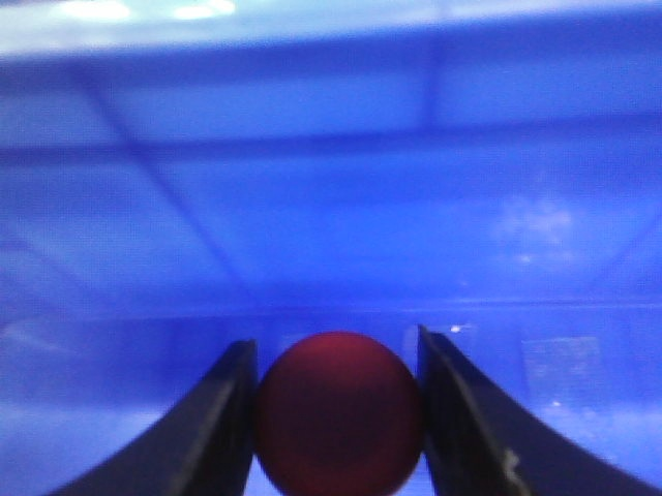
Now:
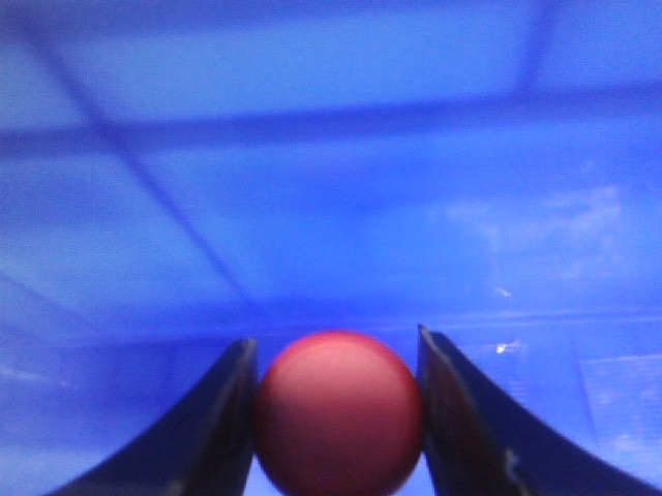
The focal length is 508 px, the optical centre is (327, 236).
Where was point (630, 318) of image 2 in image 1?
[565, 306]
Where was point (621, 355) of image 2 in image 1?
[556, 337]
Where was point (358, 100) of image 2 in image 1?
[318, 130]
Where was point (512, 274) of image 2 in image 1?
[456, 264]
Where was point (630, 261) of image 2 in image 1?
[550, 255]
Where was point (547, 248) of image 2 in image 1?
[480, 243]
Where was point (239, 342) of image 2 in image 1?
on the gripper
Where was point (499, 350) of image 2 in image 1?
[453, 330]
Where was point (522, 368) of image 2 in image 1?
[473, 346]
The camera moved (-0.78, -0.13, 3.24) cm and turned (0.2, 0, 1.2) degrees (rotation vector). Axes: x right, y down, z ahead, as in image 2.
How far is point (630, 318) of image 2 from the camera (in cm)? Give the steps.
In image 1: (565, 306)
Lens distortion: small
Without the rotation = (565, 306) rotated by (-0.2, 0, -1.2) degrees = (567, 303)
Parallax in x = 567 − 630 = -63 px
Pixels from centre = 567 − 327 = 240 px
Depth = (focal length × move right − pixels from centre × move ahead) ÷ parallax = (508 × (-0.78) − 240 × 3.24) ÷ (-63) = (-396.24 − 777.6) ÷ (-63) = -1173.84 ÷ (-63) = 18.6 cm
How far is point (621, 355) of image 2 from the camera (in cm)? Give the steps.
In image 1: (556, 337)
Lens distortion: small
Without the rotation = (556, 337) rotated by (-0.2, 0, -1.2) degrees = (558, 334)
Parallax in x = 558 − 621 = -63 px
Pixels from centre = 558 − 327 = 231 px
Depth = (focal length × move right − pixels from centre × move ahead) ÷ parallax = (508 × (-0.78) − 231 × 3.24) ÷ (-63) = (-396.24 − 748.44) ÷ (-63) = -1144.68 ÷ (-63) = 18.2 cm
